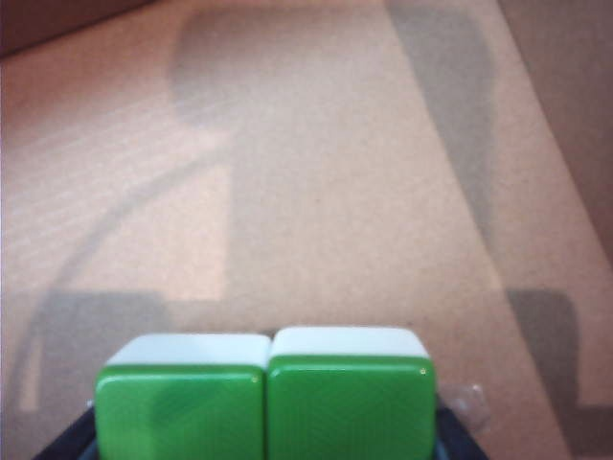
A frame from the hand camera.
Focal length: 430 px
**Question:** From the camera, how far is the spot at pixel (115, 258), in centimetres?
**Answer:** It's 11.0 centimetres away.

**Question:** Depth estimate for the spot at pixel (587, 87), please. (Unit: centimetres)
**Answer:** Somewhere near 10.2 centimetres.

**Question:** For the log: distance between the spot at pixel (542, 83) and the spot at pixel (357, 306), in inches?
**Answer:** About 2.9 inches apart.

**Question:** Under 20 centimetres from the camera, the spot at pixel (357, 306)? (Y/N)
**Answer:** Y

